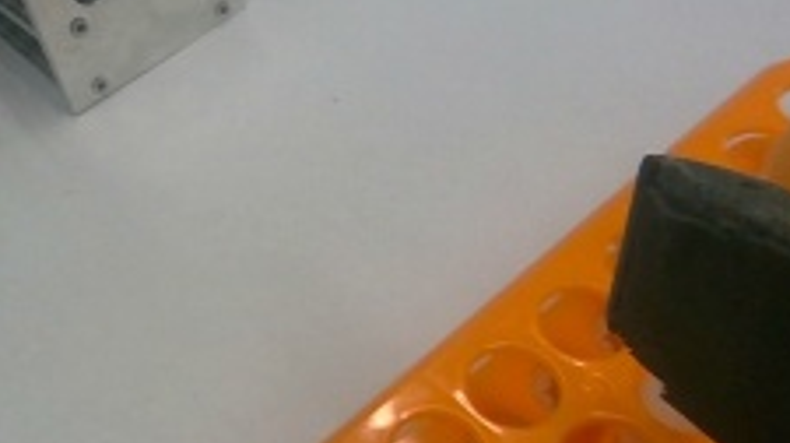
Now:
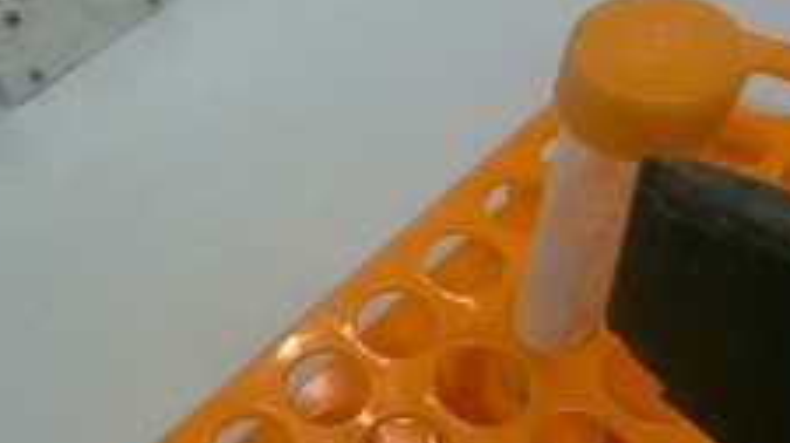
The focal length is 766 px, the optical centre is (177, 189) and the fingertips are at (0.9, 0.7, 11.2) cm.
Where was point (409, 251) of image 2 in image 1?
[522, 306]
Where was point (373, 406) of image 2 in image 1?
out of view
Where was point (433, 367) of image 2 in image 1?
[556, 442]
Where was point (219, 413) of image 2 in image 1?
out of view
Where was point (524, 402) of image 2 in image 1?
out of view
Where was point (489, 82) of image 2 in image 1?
[586, 111]
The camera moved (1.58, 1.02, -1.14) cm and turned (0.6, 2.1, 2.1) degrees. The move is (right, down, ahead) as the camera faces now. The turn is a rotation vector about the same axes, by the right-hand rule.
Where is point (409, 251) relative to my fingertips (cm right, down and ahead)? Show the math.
Same point in image 1: (522, 306)
Lens distortion: small
With the camera's turn undone = (522, 306) rotated by (-0.6, -2.1, -2.1) degrees = (493, 300)
Parallax in x = 493 - 409 = 84 px
Pixels from centre = 493 - 177 = 316 px
Depth = (focal length * move right - pixels from centre * move ahead) / parallax = (766 * 1.58 - 316 * (-1.14)) / 84 = (1210.28 - (-360.24)) / 84 = 1570.52 / 84 = 18.7 cm
Right of the camera = (x - centre x) * depth / focal length = (409 - 177) * 18.7 / 766 = 5.7 cm
Down from the camera = (y - centre y) * depth / focal length = (251 - 189) * 18.7 / 766 = 1.5 cm
Offset = (right, down, depth) - fingertips = (5.7, 1.5, 18.7) - (0.9, 0.7, 11.2) = (4.8, 0.8, 7.5) cm
Would the fingertips close on that exact spot? no
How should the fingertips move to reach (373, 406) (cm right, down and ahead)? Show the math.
Same point in image 1: out of view, so can't triangulate
Depth by eye ≈ 15.8 cm
Right of the camera = (x - centre x) * depth / focal length = (373 - 177) * 15.8 / 766 = 4.0 cm
Down from the camera = (y - centre y) * depth / focal length = (406 - 189) * 15.8 / 766 = 4.5 cm
Offset = (right, down, depth) - fingertips = (4.0, 4.5, 15.8) - (0.9, 0.7, 11.2) = (3.1, 3.8, 4.6) cm
Would the fingertips close on that exact spot? no
